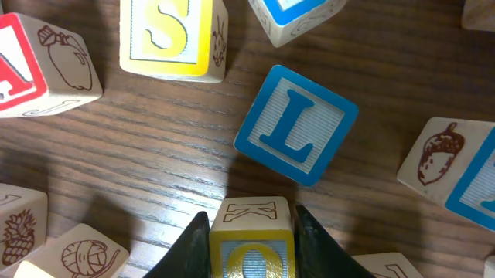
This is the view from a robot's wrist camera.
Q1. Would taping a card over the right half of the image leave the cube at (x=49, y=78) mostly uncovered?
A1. Yes.

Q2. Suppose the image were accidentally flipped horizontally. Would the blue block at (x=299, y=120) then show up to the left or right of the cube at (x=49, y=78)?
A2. Left.

